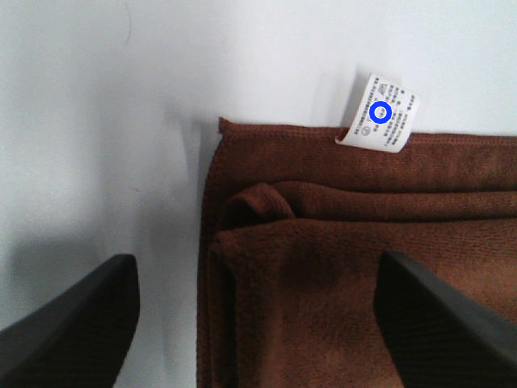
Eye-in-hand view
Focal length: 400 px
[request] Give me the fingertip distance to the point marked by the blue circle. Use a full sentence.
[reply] The Euclidean distance from the gripper fingertips to the point marked by the blue circle is 0.083m.
